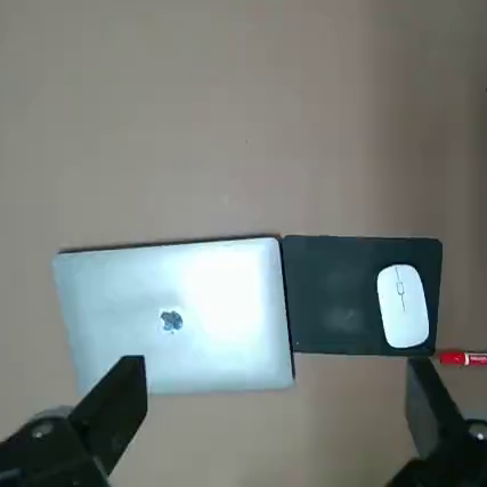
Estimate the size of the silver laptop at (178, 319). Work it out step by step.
Actual size ≈ 30.5 cm
Edges: (67, 328), (285, 312)
Size in pixels = √((285 − 67)² + (328 − 312)²) = 219 px
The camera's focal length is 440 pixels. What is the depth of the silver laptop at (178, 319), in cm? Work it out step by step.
Depth = focal length × actual size / size in pixels = 440 × 30.5 / 219 = 61.3 cm
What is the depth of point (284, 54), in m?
0.54
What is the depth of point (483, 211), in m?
0.56
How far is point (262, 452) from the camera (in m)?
0.63
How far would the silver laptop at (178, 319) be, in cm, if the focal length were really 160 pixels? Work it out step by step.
Depth = focal length × actual size / size in pixels = 160 × 30.5 / 219 = 22.3 cm
